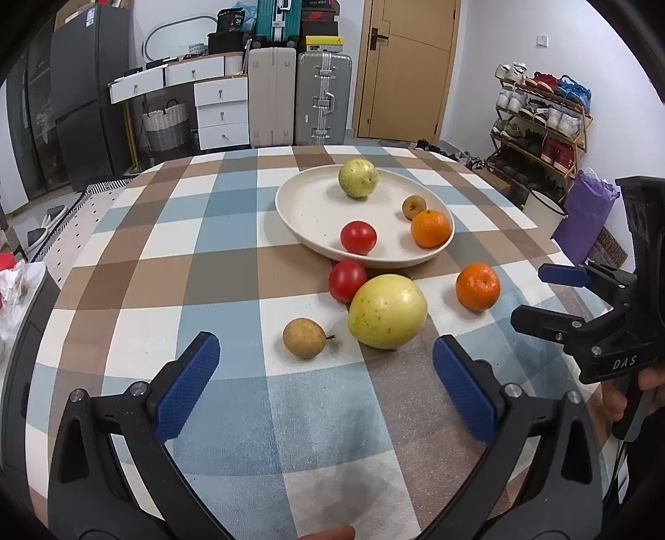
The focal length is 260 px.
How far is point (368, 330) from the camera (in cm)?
17.0
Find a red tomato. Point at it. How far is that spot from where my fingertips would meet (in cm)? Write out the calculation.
Where the fingertips would meet: pixel (324, 327), depth ≈ 13.1 cm
Red tomato: pixel (347, 281), depth ≈ 21.6 cm
Ahead = object depth − fingertip depth = 21.6 − 13.1 = 8.5 cm
Right of the fingertips ≈ 1.9 cm
Down from the fingertips ≈ -1.7 cm
Straight-line distance = √(ahead² + right² + down²) = √(8.5² + 1.9² + (-1.7)²) = 8.9 cm
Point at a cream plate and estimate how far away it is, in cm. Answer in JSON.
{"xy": [299, 208], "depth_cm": 33.5}
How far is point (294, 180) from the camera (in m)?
0.35
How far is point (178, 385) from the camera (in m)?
0.07
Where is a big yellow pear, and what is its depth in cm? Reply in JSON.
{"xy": [387, 310], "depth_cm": 16.4}
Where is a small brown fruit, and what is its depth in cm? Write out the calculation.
Pixel: (304, 337)
Edge pixels: (286, 325), (321, 352)
Span in the image = √((321 − 286)² + (352 − 325)²) = 44 px
True span ≈ 3.2 cm
Distance from the camera = focal length × true span ÷ span in the image = 260 × 3.2 ÷ 44 = 18.9 cm
